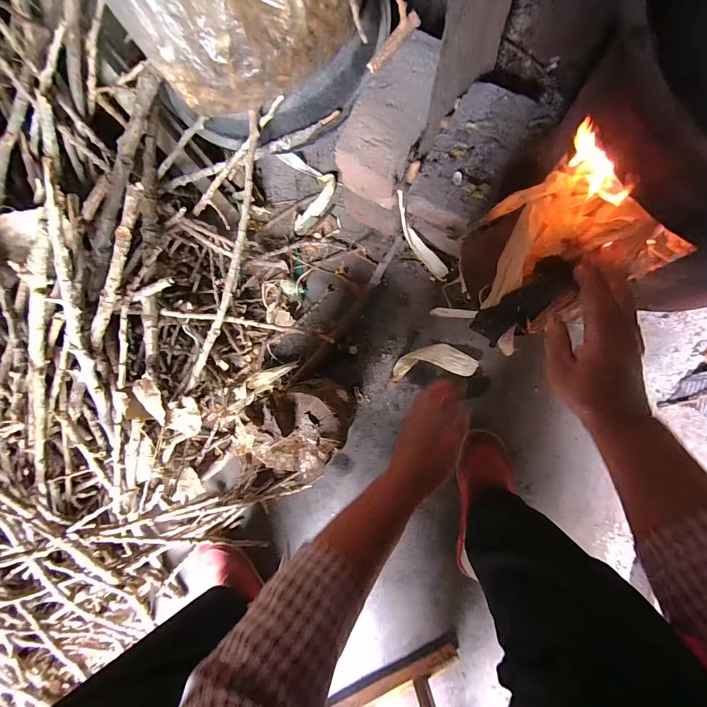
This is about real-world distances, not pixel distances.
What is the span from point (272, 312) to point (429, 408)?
41.0 centimetres

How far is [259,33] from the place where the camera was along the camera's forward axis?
0.376m

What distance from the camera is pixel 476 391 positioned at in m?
0.638

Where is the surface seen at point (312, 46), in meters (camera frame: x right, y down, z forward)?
(-0.049, -0.367, 0.412)

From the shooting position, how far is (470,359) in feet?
2.053

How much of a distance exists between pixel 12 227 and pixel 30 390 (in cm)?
22.2

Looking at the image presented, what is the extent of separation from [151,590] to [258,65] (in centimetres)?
87.8

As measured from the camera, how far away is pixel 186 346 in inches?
26.07

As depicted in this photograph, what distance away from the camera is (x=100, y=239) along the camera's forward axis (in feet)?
1.751

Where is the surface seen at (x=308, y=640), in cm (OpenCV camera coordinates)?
(-3.5, 22.0, 26.4)

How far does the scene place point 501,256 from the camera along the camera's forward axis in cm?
44.8

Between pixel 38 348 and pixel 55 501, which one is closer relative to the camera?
pixel 38 348

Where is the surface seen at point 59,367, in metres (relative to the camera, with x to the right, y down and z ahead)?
(-0.406, 0.019, 0.475)

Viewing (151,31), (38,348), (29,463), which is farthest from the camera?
(29,463)

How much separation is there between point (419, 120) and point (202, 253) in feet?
1.479

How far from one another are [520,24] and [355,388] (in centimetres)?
80.0

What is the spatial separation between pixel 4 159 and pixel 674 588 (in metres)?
0.856

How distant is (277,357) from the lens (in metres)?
0.683

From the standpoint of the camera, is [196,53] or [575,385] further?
[196,53]

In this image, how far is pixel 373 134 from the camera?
0.495m

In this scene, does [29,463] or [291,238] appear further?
[291,238]

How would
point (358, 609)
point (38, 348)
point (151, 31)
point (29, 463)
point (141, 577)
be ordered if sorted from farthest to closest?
point (141, 577) > point (29, 463) > point (38, 348) > point (151, 31) > point (358, 609)

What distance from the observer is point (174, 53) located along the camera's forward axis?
39.7cm
